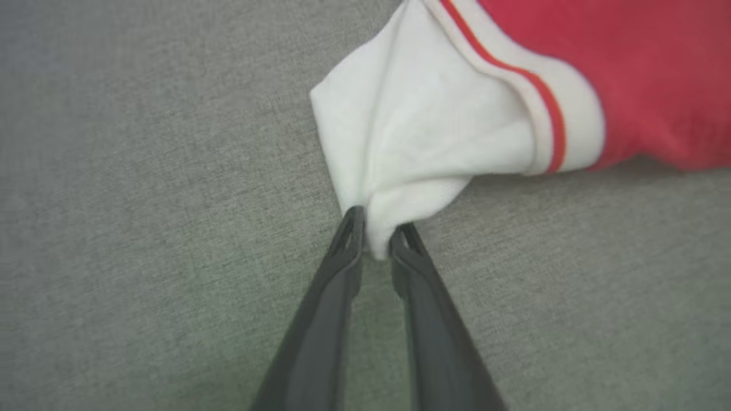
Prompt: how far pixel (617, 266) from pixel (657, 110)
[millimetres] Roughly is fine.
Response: Roughly 62 mm

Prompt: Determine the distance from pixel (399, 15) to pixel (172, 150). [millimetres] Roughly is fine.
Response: Roughly 113 mm

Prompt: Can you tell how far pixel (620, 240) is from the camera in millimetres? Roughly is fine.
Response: Roughly 108 mm

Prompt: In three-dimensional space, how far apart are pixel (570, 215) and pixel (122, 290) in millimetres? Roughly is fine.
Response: Roughly 178 mm

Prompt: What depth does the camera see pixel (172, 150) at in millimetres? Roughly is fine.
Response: Roughly 113 mm

